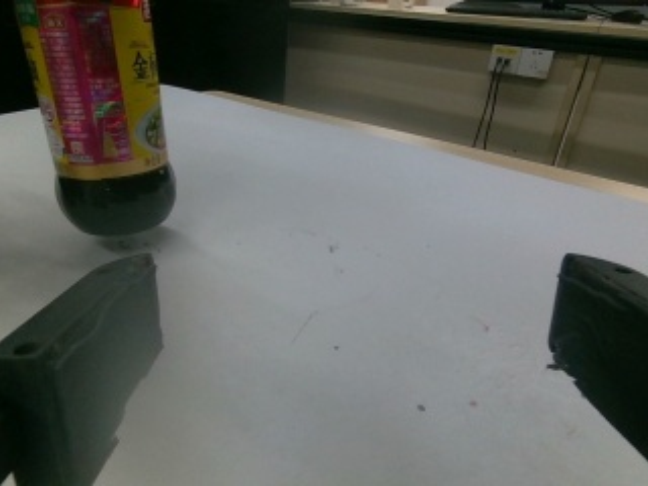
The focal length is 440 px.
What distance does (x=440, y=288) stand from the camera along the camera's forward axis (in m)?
0.249

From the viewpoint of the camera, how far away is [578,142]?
135.6 centimetres

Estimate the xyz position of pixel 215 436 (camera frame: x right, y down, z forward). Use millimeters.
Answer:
(-41, 73, 164)

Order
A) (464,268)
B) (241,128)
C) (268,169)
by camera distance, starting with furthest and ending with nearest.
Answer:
(241,128)
(268,169)
(464,268)

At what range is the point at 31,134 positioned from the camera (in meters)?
0.446

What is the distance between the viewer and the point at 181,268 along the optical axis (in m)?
0.256

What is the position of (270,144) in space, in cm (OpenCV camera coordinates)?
(-5.4, -9.9, 44.4)

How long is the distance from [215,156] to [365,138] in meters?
0.161

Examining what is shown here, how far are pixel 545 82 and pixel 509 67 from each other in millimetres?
115

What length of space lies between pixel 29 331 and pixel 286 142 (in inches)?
15.89

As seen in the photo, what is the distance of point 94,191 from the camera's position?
24.0cm

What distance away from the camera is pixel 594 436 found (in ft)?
0.562

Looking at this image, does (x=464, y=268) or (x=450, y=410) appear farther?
(x=464, y=268)

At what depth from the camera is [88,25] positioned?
0.204m

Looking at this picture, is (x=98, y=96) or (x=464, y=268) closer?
(x=98, y=96)

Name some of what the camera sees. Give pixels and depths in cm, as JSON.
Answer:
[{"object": "bottle", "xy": [100, 100], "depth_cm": 22.0}]

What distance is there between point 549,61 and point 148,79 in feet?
4.507

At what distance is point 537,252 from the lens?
0.286 m
